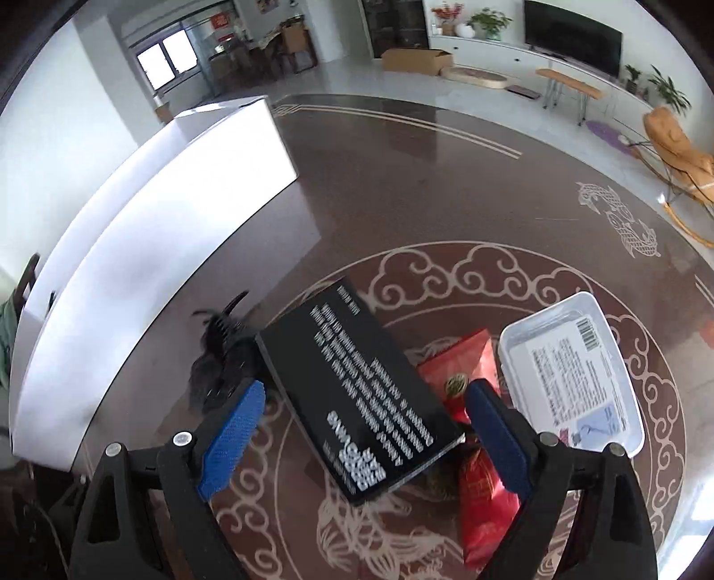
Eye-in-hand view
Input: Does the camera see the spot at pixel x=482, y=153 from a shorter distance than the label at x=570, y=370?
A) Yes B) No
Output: B) No
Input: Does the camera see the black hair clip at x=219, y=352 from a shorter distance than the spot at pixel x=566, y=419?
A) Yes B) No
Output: B) No
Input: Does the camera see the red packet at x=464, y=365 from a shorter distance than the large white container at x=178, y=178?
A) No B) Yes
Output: B) Yes
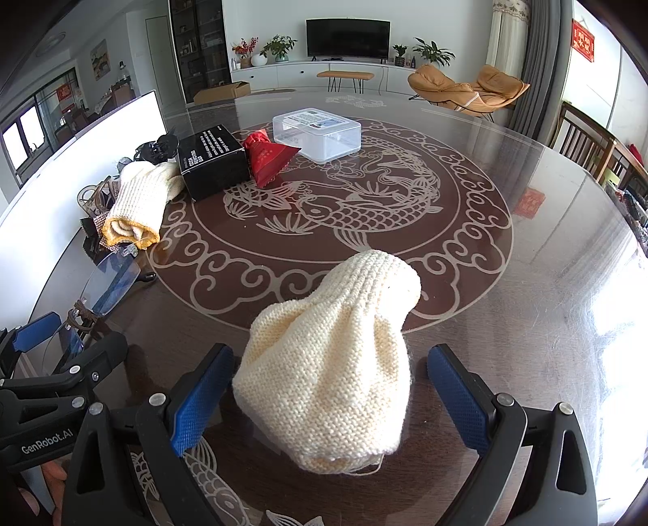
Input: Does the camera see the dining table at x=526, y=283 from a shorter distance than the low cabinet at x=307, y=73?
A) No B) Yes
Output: B) Yes
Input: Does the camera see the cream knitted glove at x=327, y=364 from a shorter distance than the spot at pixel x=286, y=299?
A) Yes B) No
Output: A) Yes
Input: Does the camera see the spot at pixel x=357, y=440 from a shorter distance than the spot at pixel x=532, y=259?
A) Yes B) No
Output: A) Yes
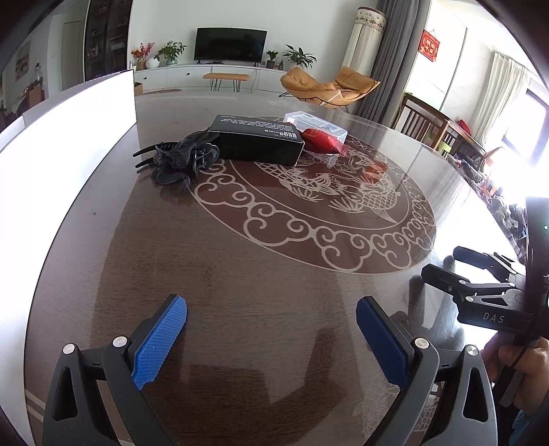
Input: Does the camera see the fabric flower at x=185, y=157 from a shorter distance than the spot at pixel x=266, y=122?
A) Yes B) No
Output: A) Yes
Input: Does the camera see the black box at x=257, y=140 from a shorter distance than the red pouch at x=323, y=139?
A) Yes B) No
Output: A) Yes
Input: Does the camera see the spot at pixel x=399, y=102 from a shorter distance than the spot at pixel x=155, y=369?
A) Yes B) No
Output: B) No
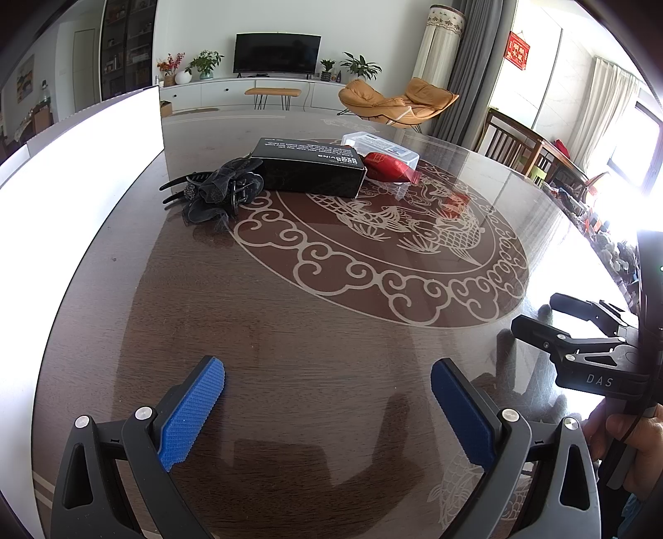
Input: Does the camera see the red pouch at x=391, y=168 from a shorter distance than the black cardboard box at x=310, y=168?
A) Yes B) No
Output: B) No
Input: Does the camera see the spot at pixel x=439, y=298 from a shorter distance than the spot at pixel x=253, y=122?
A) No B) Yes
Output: B) Yes
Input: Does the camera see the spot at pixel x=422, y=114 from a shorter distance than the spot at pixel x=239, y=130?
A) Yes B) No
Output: B) No
